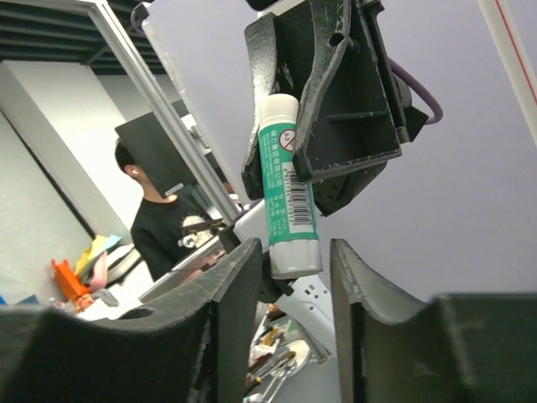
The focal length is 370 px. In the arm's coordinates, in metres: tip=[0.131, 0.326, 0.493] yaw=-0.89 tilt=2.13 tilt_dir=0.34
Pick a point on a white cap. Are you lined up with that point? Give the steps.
White cap: pixel (280, 104)
Where the gripper would land if lowered vertically: (296, 245)
Error right in the picture ≈ 0.021 m, ignoring height (the point only appears left of the landing spot because of the viewpoint)
Error up in the picture ≈ 0.014 m
Picture right, in the arm's axes = (cos(yaw), sin(yaw)) = (cos(-0.89), sin(-0.89)) = (0.629, -0.777)
Picture up, in the arm's axes = (-sin(yaw), cos(yaw)) = (0.777, 0.629)
Move = error right × picture right + error up × picture up = 0.021 × (0.629, -0.777) + 0.014 × (0.777, 0.629) = (0.024, -0.008) m
Target = tip + move = (0.131, 0.326) + (0.024, -0.008) = (0.155, 0.318) m
Length of the move = √(0.024² + (-0.008)²) = 0.025 m
Lined up (within 0.02 m)? 0.025 ≥ 0.02, so no
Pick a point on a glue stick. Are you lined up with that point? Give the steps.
Glue stick: pixel (294, 253)
Where the gripper would land if lowered vertically: (296, 245)
Error right in the picture ≈ 0.003 m
Error up in the picture ≈ -0.019 m
Picture right, in the arm's axes = (cos(yaw), sin(yaw)) = (cos(-0.89), sin(-0.89)) = (0.629, -0.777)
Picture up, in the arm's axes = (-sin(yaw), cos(yaw)) = (0.777, 0.629)
Move = error right × picture right + error up × picture up = 0.003 × (0.629, -0.777) + (-0.019) × (0.777, 0.629) = (-0.013, -0.014) m
Target = tip + move = (0.131, 0.326) + (-0.013, -0.014) = (0.118, 0.312) m
Length of the move = √((-0.013)² + (-0.014)²) = 0.019 m
Lined up (within 0.02 m)? 0.019 < 0.02, so yes
